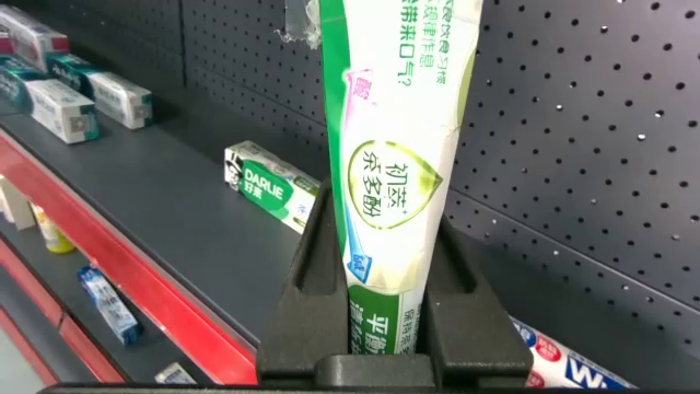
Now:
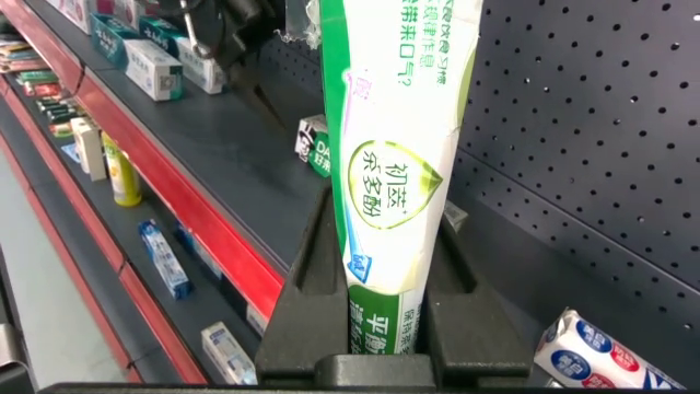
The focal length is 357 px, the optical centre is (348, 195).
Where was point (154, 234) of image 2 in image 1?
[95, 279]
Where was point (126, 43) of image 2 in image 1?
[27, 85]
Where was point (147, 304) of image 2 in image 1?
[93, 360]
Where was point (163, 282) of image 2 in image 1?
[110, 330]
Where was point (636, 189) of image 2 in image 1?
[572, 193]
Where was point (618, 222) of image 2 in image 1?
[561, 225]
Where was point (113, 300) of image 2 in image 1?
[60, 354]
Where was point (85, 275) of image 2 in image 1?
[25, 330]
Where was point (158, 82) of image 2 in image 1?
[67, 124]
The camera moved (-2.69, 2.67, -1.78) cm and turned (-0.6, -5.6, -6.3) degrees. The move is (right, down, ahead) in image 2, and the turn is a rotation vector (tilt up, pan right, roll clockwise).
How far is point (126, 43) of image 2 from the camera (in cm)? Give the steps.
In image 1: (27, 85)
Lens distortion: small
Without the rotation = (27, 85) rotated by (0.6, 5.6, 6.3) degrees = (97, 59)
Shift in x = 97 - 126 = -29 px
Pixels from centre = 97 - 348 = -251 px
Depth = (focal length * move right - pixels from centre * move ahead) / shift = (357 * (-2.69) - (-251) * (-1.78)) / (-29) = (-960.33 - 446.78) / (-29) = -1407.11 / (-29) = 48.5 cm
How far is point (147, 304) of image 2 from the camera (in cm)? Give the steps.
In image 1: (93, 360)
Lens distortion: small
Without the rotation = (93, 360) rotated by (0.6, 5.6, 6.3) degrees = (128, 320)
Shift in x = 128 - 147 = -19 px
Pixels from centre = 128 - 348 = -220 px
Depth = (focal length * move right - pixels from centre * move ahead) / shift = (357 * (-2.69) - (-220) * (-1.78)) / (-19) = (-960.33 - 391.6) / (-19) = -1351.93 / (-19) = 71.2 cm
